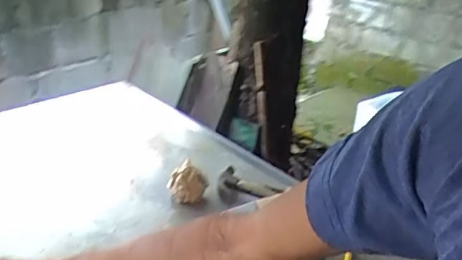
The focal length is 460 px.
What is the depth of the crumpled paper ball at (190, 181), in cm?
105.9
